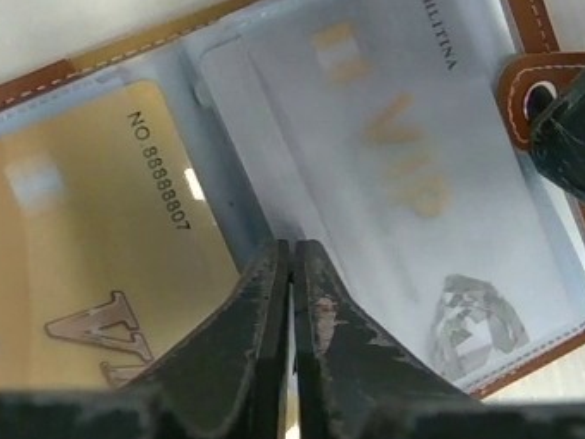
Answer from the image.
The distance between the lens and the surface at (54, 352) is 14.1 centimeters.
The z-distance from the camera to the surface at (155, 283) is 14.4 centimeters.
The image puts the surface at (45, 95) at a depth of 13.8 centimeters.
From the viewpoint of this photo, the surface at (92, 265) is 14.1 centimeters away.
